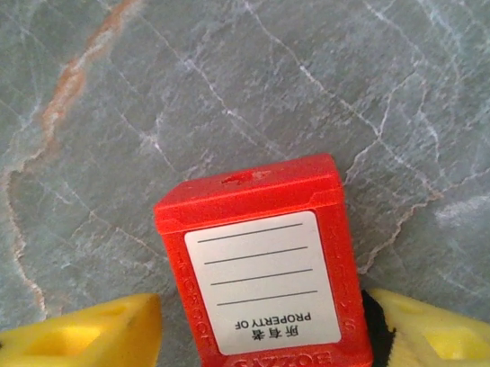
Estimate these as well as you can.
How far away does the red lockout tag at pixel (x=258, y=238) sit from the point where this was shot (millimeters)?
It's about 70 mm away.
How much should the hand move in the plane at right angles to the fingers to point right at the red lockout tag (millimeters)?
About 0 mm right and 31 mm up.
